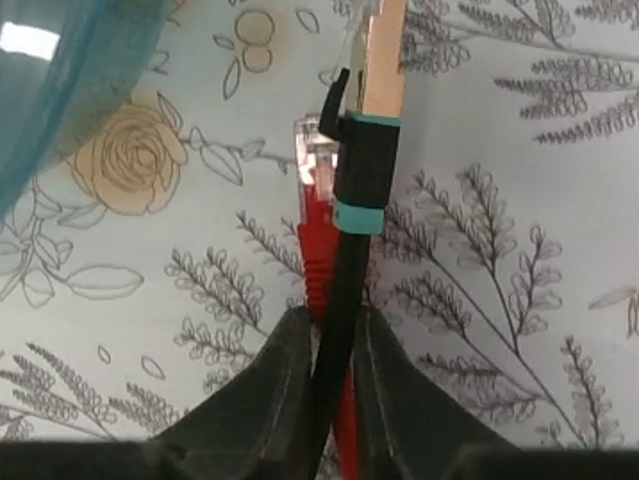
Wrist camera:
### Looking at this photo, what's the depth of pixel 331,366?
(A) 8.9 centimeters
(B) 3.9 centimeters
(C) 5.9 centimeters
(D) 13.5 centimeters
(D) 13.5 centimeters

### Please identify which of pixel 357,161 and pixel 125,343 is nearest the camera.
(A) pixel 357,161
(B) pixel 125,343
(A) pixel 357,161

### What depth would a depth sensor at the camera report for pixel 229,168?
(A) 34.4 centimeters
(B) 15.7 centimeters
(B) 15.7 centimeters

